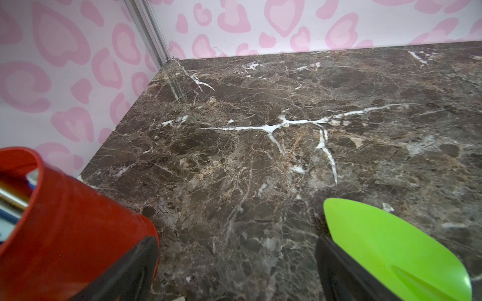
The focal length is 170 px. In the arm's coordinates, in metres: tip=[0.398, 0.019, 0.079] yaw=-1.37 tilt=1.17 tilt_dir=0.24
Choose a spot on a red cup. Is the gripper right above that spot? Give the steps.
Red cup: pixel (76, 231)
Where the gripper would land: (243, 265)
Gap right in the picture ≈ -0.089 m
Gap up in the picture ≈ 0.006 m
Picture right, in the arm's axes = (cos(yaw), sin(yaw)) = (cos(-1.37), sin(-1.37)) = (0.199, -0.980)
Picture up, in the arm's axes = (-sin(yaw), cos(yaw)) = (0.980, 0.199)
Move = gap right * picture right + gap up * picture up = -0.089 * (0.199, -0.980) + 0.006 * (0.980, 0.199) = (-0.012, 0.088) m
Target = tip + move = (0.398, 0.019) + (-0.012, 0.088) = (0.386, 0.107) m
Length of the move = sqrt((-0.012)^2 + 0.088^2) = 0.089 m
Lined up (within 0.02 m)? 0.089 >= 0.02, so no
